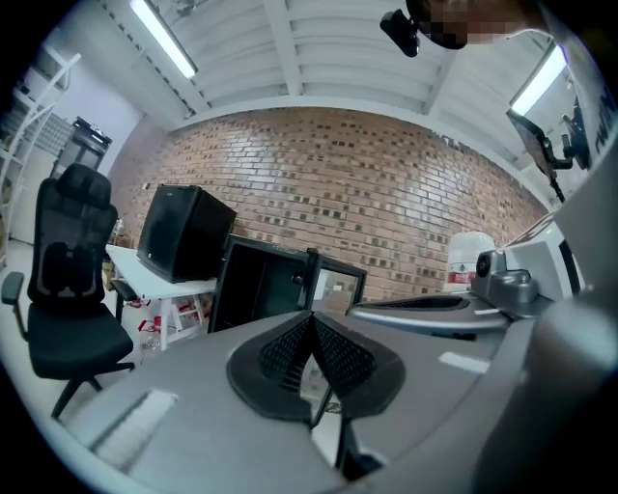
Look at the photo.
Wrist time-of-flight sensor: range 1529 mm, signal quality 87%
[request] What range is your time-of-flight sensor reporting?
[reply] 1529 mm
[request] Check which of the point at (402, 219) and the point at (273, 116) is farther from the camera. Reply in plain English.
[reply] Looks like the point at (273, 116).
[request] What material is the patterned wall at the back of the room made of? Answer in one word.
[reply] Brick
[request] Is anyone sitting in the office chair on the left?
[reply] No, it's empty.
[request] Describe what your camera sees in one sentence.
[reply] A wide fisheye view past a dark gripper shows a grey surface, an office chair, a black box-shaped appliance on a white table and another dark open cabinet in front of a wall, under bright strip lights.
[request] Work out how far the fridge at (262, 285) is from the camera's viewpoint. (Unit: m) Reply in plain English.
[reply] It's roughly 0.810 metres from the lens.
[request] What is the true 3D distance from the fridge at (262, 285) to the point at (375, 148), in m? Reply in plain English.
[reply] Estimated: 1.267 metres.
